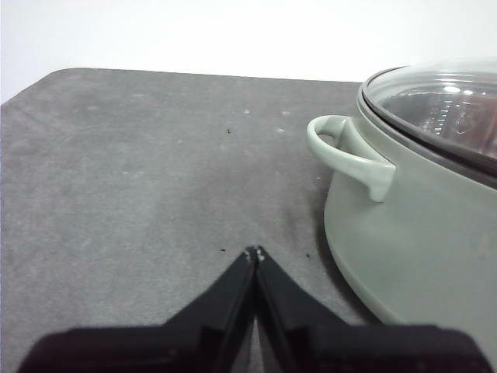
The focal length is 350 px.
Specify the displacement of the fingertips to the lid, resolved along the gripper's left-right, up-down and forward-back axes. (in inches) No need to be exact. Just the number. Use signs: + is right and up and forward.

[7, 1, 8]

